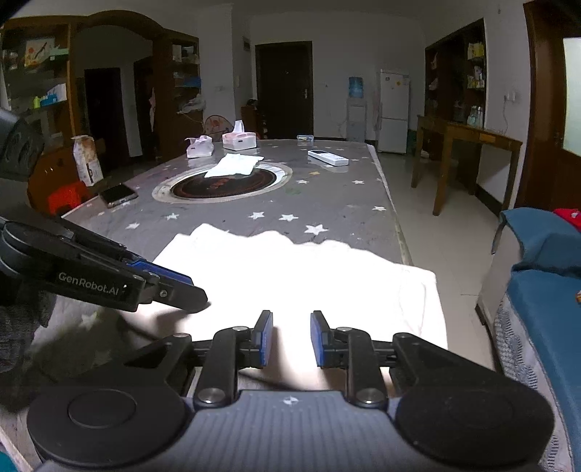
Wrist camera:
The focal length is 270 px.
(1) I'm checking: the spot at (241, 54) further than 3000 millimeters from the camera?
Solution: yes
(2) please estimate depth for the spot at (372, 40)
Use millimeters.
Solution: 3476 millimeters
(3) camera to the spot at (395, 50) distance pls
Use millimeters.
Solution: 3478 millimeters
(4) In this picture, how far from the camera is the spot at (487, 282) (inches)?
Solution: 37.7 inches
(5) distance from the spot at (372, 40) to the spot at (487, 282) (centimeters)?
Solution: 460.4 centimeters
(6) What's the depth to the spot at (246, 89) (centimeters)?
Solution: 408.5 centimeters
